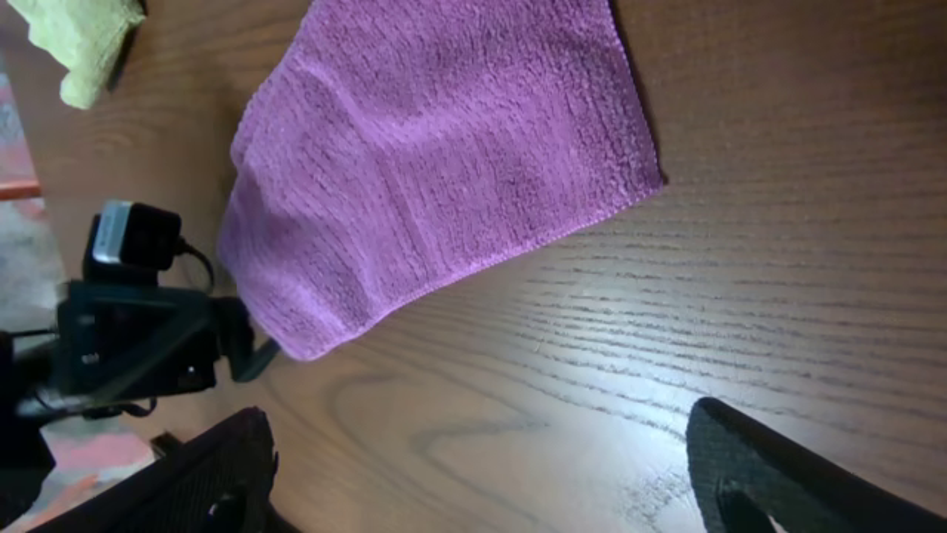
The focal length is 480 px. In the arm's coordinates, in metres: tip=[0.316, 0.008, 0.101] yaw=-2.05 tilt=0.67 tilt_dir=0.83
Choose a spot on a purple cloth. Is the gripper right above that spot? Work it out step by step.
Purple cloth: pixel (441, 142)
Where the gripper would land: (656, 291)
Offset right in the picture ≈ -0.102 m
Offset up in the picture ≈ 0.054 m
Picture right, in the arm's axes = (cos(yaw), sin(yaw)) = (cos(-2.05), sin(-2.05)) = (-0.461, -0.887)
Picture up, in the arm's axes = (-sin(yaw), cos(yaw)) = (0.887, -0.461)
Move = offset right × picture right + offset up × picture up = -0.102 × (-0.461, -0.887) + 0.054 × (0.887, -0.461) = (0.095, 0.066) m
Goal = tip + move = (0.316, 0.008) + (0.095, 0.066) = (0.411, 0.074) m
Distance to move = √(0.095² + 0.066²) = 0.116 m
Lined up (within 0.02 m)? 0.116 ≥ 0.02, so no
